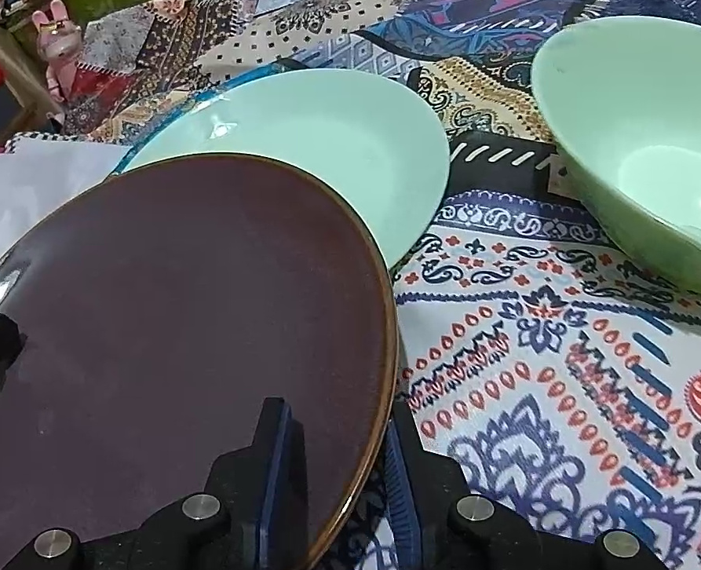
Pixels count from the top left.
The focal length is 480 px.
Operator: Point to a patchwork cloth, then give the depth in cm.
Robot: (564, 367), 12.8 centimeters
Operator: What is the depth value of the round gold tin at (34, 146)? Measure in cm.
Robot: no round gold tin in view
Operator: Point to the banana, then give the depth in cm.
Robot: no banana in view
